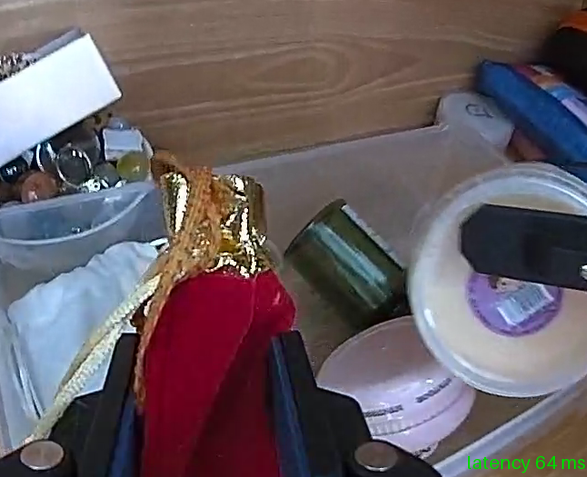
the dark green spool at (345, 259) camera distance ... 25.5 centimeters
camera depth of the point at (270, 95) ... 36.3 centimeters
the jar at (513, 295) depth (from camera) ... 15.7 centimeters
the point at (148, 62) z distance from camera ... 30.7 centimeters
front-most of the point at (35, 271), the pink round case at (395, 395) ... the pink round case at (395, 395)
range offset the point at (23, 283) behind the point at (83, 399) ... 12.4 centimeters
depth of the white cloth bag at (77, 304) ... 19.3 centimeters
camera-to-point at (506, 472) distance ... 23.2 centimeters
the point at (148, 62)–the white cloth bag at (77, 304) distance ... 17.2 centimeters
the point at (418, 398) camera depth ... 18.9 centimeters
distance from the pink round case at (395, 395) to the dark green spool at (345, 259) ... 8.0 centimeters
